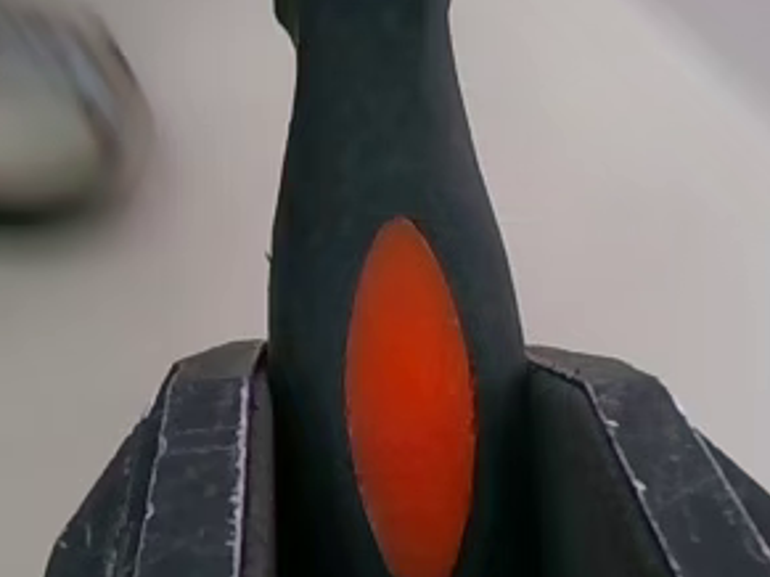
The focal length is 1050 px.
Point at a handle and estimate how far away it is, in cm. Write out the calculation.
Pixel: (385, 382)
Edge pixels: (273, 272), (506, 260)
Size in pixels = √((506 − 273)² + (272 − 260)²) = 233 px
True size ≈ 2.1 cm
Distance from the camera = focal length × true size / size in pixels = 1050 × 2.1 / 233 = 9.5 cm
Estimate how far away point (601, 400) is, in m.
0.08
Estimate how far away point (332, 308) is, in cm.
8.9
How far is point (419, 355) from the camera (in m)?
0.09
